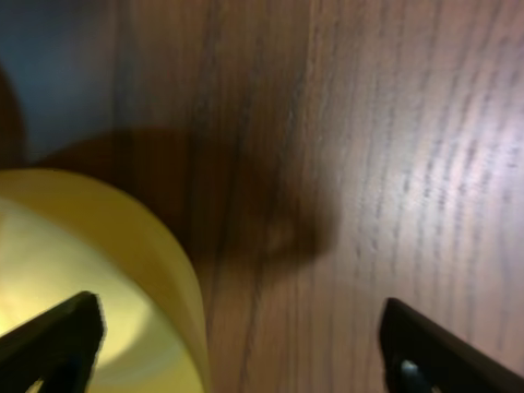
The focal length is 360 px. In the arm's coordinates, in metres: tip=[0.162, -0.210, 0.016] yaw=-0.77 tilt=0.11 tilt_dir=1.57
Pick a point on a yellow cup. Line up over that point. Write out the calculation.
Yellow cup: pixel (12, 239)
Going straight down, the gripper lands at: (242, 266)
Error right in the image ~ -0.079 m
Error up in the image ~ 0.008 m
Image right, in the arm's axes = (cos(yaw), sin(yaw)) = (cos(-0.77), sin(-0.77)) = (0.718, -0.696)
Image up, in the arm's axes = (-sin(yaw), cos(yaw)) = (0.696, 0.718)
Move = error right * image right + error up * image up = -0.079 * (0.718, -0.696) + 0.008 * (0.696, 0.718) = (-0.051, 0.061) m
New position = tip + move = (0.162, -0.210) + (-0.051, 0.061) = (0.111, -0.149) m
Length of the move = sqrt((-0.051)**2 + 0.061**2) = 0.080 m
Lined up to begin with (within 0.02 m)? 0.080 >= 0.02, so no
